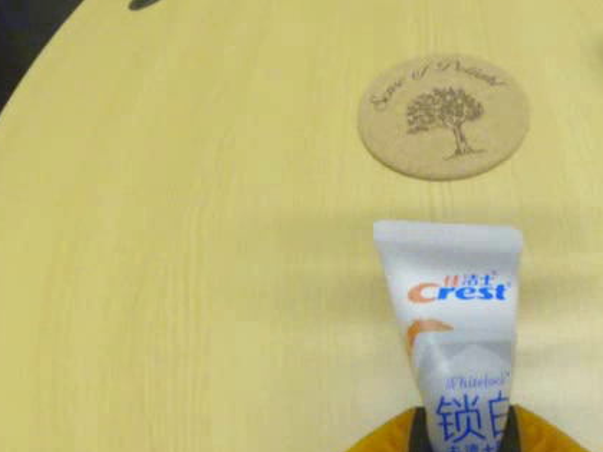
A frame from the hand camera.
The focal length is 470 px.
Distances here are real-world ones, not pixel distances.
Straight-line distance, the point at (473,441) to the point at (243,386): 117 mm.
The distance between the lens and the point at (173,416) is 199 mm.
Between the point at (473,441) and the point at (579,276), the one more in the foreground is the point at (473,441).
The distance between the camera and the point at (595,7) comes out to 259 mm.
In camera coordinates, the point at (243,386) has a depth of 197 mm.
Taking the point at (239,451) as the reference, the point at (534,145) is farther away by 31 mm.
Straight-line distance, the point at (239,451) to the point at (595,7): 395 mm.
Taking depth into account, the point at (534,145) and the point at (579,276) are 84 mm apart.
